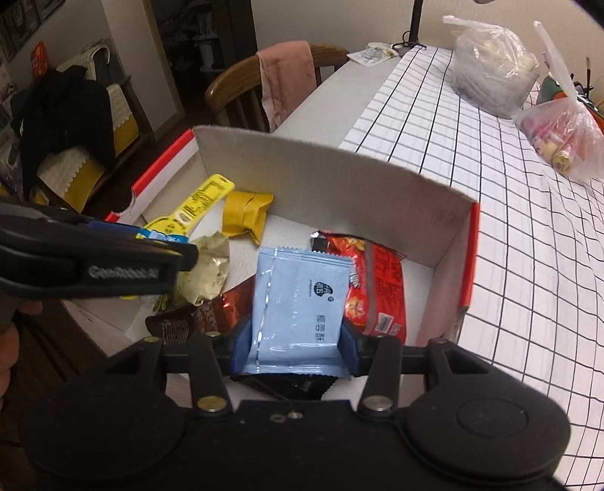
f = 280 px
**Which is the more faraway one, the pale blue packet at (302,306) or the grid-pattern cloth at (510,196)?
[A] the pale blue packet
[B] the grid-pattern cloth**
B

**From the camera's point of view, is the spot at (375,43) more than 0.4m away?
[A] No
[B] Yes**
B

